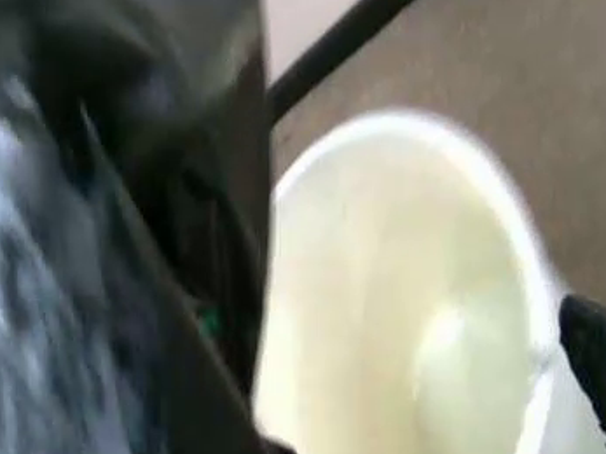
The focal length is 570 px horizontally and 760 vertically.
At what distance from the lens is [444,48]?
0.728 metres

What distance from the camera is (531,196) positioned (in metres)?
0.622

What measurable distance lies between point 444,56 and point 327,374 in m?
0.351

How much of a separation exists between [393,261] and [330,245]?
7.3cm

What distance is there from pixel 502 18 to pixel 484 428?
1.143 ft

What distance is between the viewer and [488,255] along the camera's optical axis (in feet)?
1.719

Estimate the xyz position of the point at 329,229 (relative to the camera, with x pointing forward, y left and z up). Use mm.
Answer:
(498, -20, -2)

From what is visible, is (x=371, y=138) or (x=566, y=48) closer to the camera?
(x=371, y=138)

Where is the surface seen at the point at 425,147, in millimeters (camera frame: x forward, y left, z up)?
(397, -80, 39)

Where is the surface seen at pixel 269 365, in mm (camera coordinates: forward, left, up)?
(489, 31, -91)

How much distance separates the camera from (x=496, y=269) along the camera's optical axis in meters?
0.540

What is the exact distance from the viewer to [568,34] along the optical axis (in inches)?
25.05

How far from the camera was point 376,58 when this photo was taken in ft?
2.589

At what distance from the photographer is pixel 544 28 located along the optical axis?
25.71 inches

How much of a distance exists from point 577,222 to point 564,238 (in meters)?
0.015

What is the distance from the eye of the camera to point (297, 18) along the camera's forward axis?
0.755 meters

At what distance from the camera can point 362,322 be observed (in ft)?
1.864

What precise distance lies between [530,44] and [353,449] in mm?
384

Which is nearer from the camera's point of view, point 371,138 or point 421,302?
point 371,138

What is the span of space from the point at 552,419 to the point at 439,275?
10.55 inches
